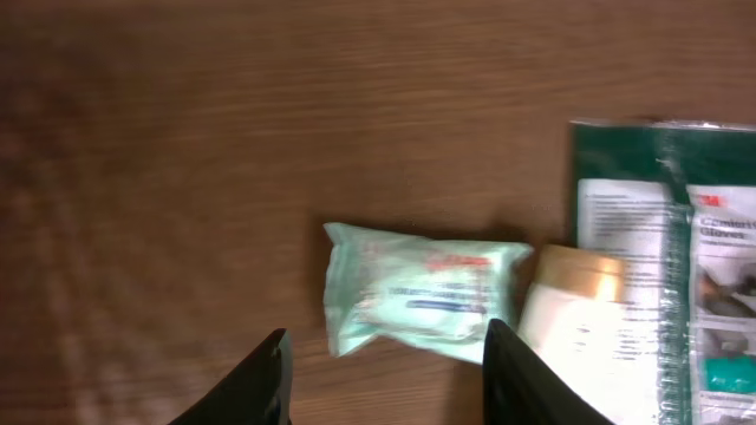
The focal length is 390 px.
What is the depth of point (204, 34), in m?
0.27
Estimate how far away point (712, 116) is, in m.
0.27
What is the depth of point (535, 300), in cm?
23.2
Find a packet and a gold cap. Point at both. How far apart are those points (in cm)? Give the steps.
Packet: pixel (418, 289), depth ≈ 22.8 cm
Gold cap: pixel (575, 270), depth ≈ 22.1 cm
Offset in the image plane ≈ 9.1 cm
Depth offset = 22.8 - 22.1 = 0.7 cm
Distance = √(offset in the image plane² + depth offset²) = √(9.1² + 0.7²) = 9.1 cm
